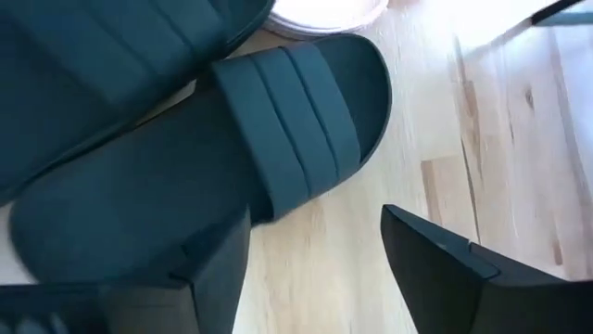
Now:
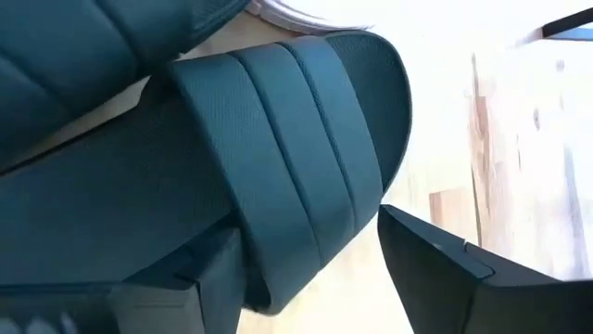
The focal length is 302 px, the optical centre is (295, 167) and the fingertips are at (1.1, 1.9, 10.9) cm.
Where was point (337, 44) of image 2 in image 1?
[323, 46]
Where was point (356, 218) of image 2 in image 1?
[337, 170]
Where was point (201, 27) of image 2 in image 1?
[231, 41]
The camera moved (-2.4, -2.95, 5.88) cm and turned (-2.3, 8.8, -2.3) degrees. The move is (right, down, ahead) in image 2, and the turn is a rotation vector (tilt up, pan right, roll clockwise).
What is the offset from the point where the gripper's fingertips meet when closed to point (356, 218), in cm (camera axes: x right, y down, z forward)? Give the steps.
Same point in image 1: (337, 170)
Lens distortion: small
Corrected for the turn = (337, 170) rotated by (2.3, -8.8, 2.3) degrees = (290, 159)
Parallax in x = 290 - 356 = -66 px
Pixels from centre = 290 - 295 = -5 px
Depth = (focal length × move right - pixels from centre × move ahead) / parallax = (302 × (-2.4) - (-5) × 5.88) / (-66) = (-724.8 - (-29.4)) / (-66) = -695.4 / (-66) = 10.5 cm
Right of the camera = (x - centre x) × depth / focal length = (356 - 295) × 10.5 / 302 = 2.1 cm
Down from the camera = (y - centre y) × depth / focal length = (218 - 167) × 10.5 / 302 = 1.8 cm
Offset = (right, down, depth) - fingertips = (2.1, 1.8, 10.5) - (1.1, 1.9, 10.9) = (1.0, -0.1, -0.4) cm
Between the fingers? yes
